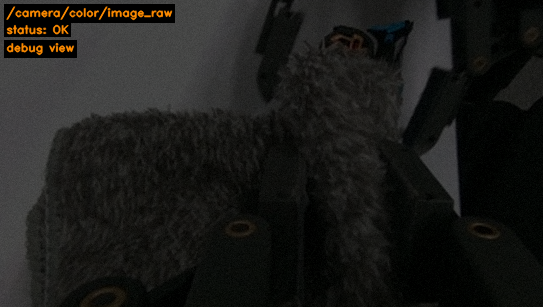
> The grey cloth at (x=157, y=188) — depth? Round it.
12 centimeters.
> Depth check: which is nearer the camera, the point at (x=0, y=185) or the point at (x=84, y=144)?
The point at (x=84, y=144).
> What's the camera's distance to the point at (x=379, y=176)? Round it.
9 centimeters.
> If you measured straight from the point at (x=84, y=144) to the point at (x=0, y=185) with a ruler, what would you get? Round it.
8 centimeters.
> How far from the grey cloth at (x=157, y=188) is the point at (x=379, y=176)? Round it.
7 centimeters.
